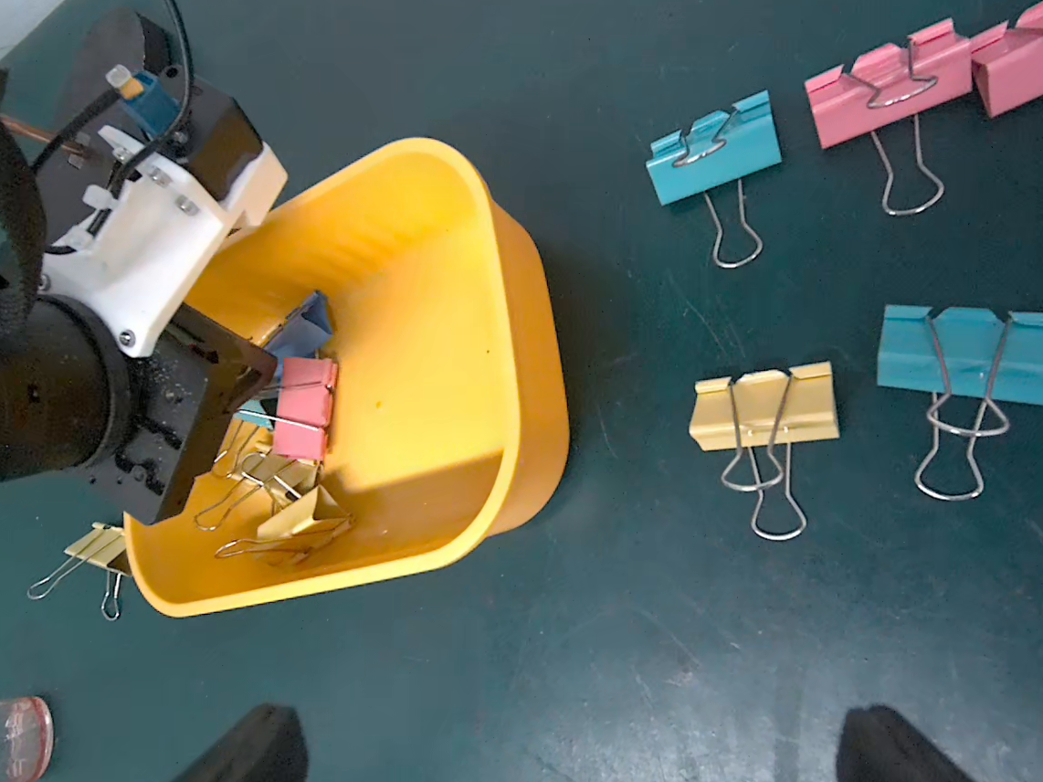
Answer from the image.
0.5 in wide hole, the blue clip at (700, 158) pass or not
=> No
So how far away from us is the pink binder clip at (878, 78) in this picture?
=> 22.7 cm
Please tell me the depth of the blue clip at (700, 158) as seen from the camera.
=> 24.8 cm
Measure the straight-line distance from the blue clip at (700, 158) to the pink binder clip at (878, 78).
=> 6.7 cm
